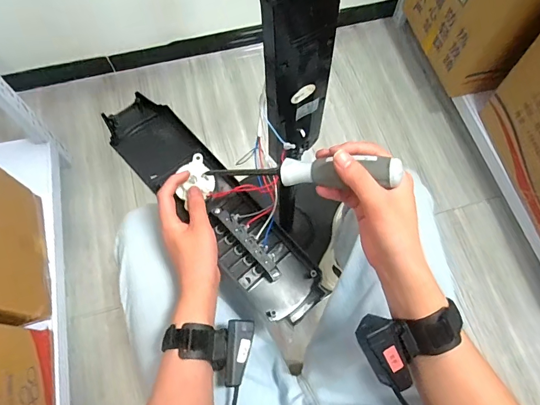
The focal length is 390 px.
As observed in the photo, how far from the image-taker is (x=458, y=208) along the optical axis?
1210mm

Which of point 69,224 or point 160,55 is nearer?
point 69,224

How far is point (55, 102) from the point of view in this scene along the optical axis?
1370mm

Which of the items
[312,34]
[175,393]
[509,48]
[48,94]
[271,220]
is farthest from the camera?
[48,94]

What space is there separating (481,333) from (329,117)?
0.836 m

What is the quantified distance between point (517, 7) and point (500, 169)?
1.427 ft

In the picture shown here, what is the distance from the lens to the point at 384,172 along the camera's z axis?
1.139 ft

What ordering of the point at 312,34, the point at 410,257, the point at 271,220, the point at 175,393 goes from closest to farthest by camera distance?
the point at 410,257 → the point at 175,393 → the point at 312,34 → the point at 271,220

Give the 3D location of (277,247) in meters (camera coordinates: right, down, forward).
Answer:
(0.010, 0.060, 0.517)

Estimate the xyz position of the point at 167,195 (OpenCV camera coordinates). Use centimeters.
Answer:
(-12.2, -0.8, 47.5)

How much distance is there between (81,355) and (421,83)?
142.3 centimetres

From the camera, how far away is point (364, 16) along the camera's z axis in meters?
1.618

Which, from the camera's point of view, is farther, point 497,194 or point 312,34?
point 497,194

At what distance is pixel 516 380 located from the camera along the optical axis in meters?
1.005

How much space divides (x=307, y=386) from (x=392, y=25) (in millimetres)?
1525

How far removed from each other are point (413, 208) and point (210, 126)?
3.496 ft

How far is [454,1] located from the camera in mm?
1119

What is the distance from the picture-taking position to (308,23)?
0.434m

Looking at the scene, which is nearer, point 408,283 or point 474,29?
point 408,283

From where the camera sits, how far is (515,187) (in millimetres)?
1075

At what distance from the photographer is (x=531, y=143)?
3.319 ft

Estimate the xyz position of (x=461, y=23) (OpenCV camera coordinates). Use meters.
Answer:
(0.568, -0.531, 1.124)

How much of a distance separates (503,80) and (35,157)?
4.446ft
